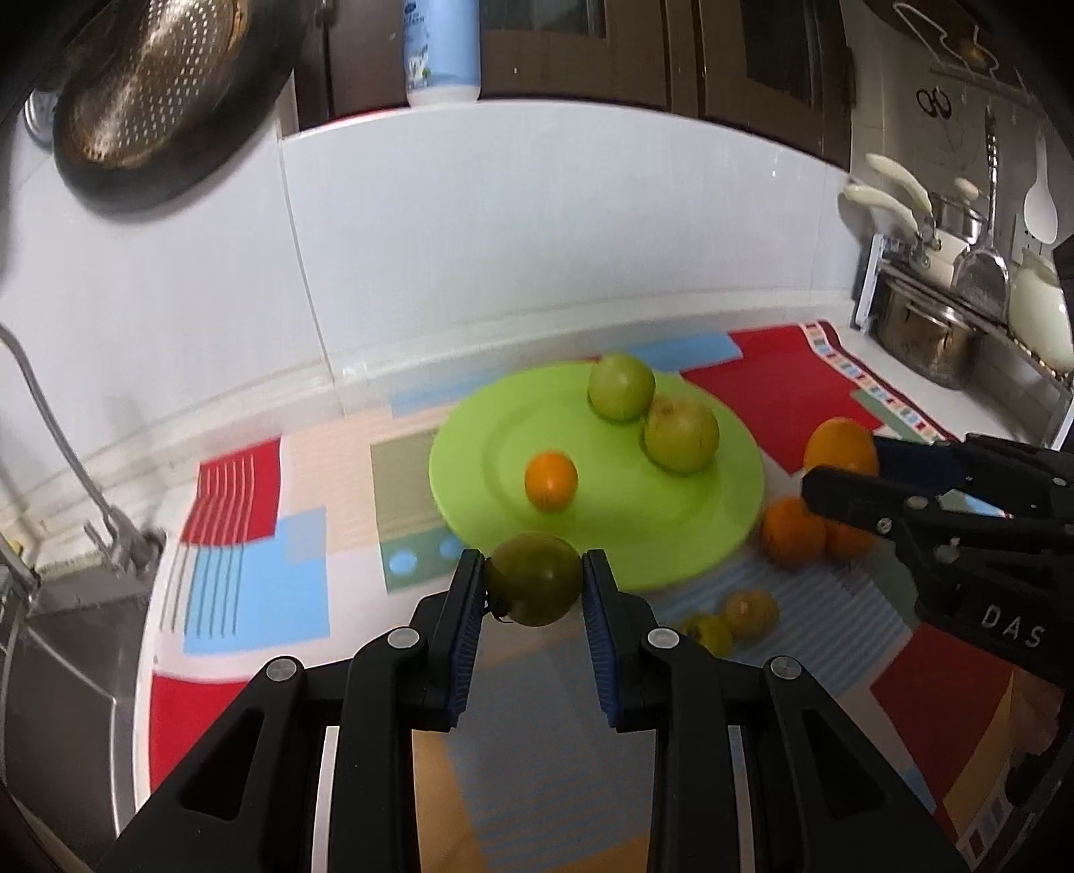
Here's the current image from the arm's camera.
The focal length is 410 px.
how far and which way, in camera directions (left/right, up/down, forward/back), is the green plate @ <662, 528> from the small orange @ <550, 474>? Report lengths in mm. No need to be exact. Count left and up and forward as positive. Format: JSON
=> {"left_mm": -64, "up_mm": -31, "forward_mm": -6}
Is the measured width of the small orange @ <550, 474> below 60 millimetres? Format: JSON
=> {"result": true}
